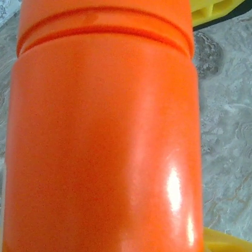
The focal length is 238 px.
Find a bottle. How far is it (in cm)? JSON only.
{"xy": [101, 151], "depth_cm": 5.1}
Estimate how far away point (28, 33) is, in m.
0.062
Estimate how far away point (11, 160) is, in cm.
5.8
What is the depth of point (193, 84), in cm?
6.3
